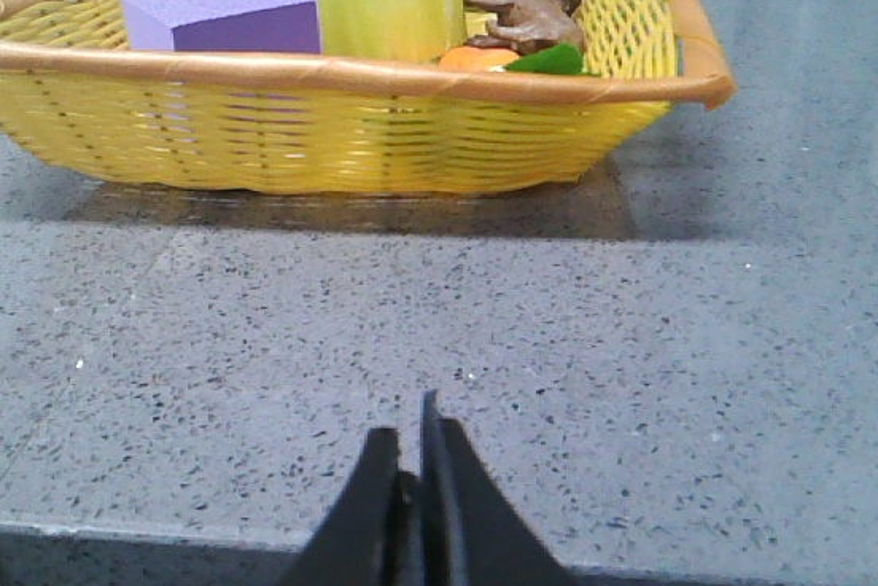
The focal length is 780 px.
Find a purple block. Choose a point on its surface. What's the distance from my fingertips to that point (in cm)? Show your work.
Where the fingertips would meet: at (422, 485), depth ≈ 11.7 cm
Purple block: at (250, 13), depth ≈ 29.8 cm
Ahead = object depth − fingertip depth = 29.8 − 11.7 = 18.1 cm
Right of the fingertips ≈ -6.0 cm
Down from the fingertips ≈ -12.9 cm
Distance = √(ahead² + right² + down²) = √(18.1² + (-6.0)² + (-12.9)²) = 23.0 cm
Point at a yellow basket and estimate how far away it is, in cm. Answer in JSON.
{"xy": [37, 56], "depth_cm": 26.3}
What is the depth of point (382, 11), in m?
0.366
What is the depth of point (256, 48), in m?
0.305
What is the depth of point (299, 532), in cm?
18.2
